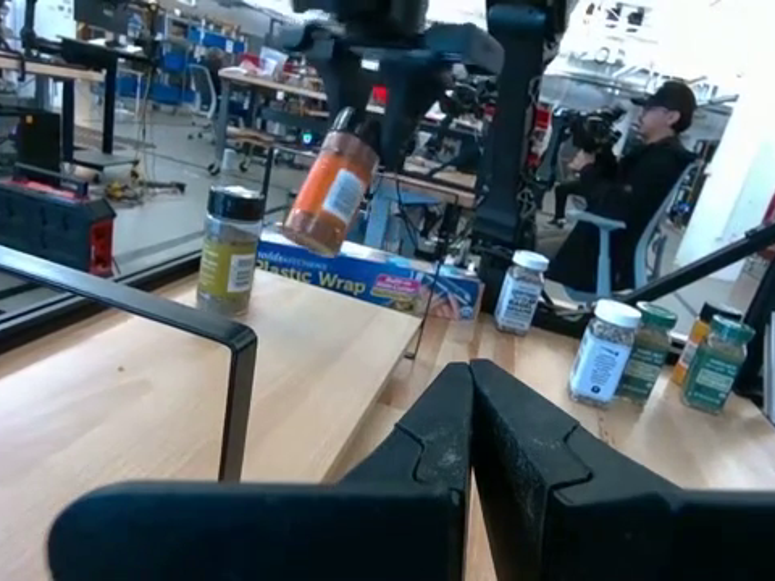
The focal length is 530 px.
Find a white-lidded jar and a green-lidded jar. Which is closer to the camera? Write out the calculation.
White-lidded jar: pixel (525, 275), depth ≈ 67.4 cm
Green-lidded jar: pixel (722, 354), depth ≈ 59.9 cm
Depths: 59.9 < 67.4
Closer: green-lidded jar
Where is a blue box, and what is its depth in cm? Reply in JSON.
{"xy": [367, 273], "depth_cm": 67.4}
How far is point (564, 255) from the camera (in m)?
2.163
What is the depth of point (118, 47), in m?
3.353
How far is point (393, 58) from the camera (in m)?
0.361
